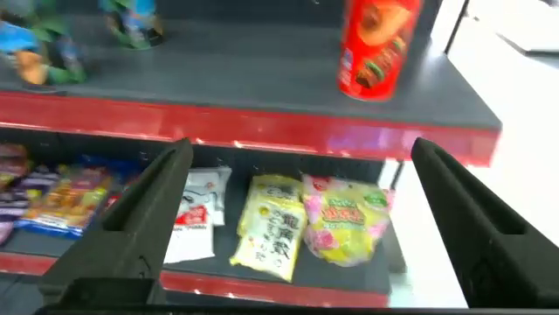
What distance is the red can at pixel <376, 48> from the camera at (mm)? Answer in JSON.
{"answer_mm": 276}
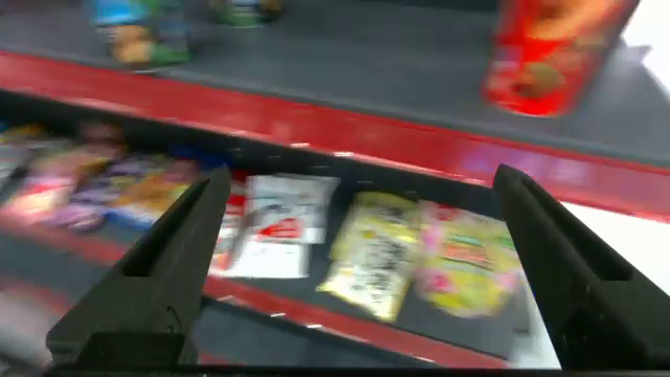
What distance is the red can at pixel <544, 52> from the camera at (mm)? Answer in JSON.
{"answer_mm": 247}
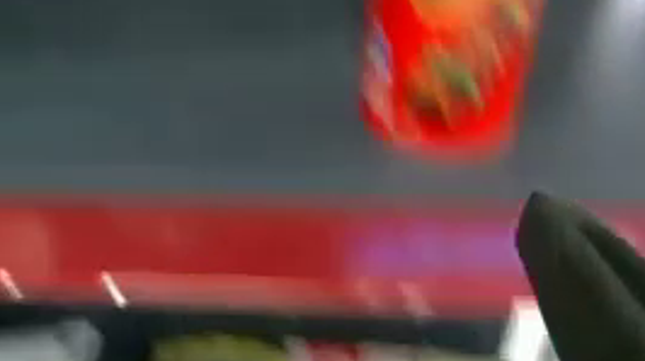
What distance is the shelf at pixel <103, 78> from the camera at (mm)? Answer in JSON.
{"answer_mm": 411}
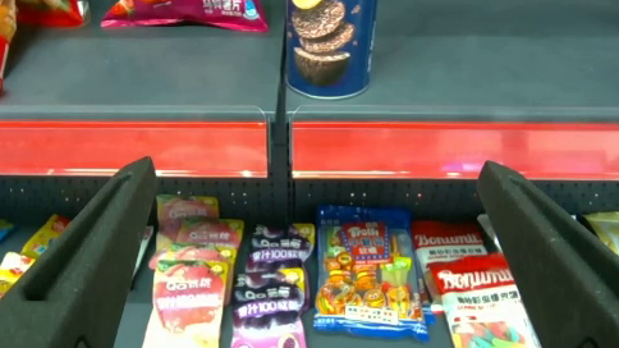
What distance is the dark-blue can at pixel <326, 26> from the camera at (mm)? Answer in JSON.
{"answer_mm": 289}
